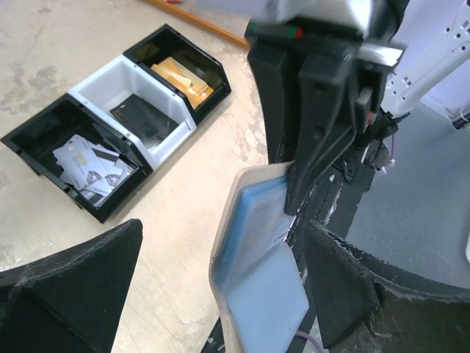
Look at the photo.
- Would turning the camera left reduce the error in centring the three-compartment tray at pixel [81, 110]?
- yes
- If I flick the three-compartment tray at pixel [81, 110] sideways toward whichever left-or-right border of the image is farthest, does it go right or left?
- right
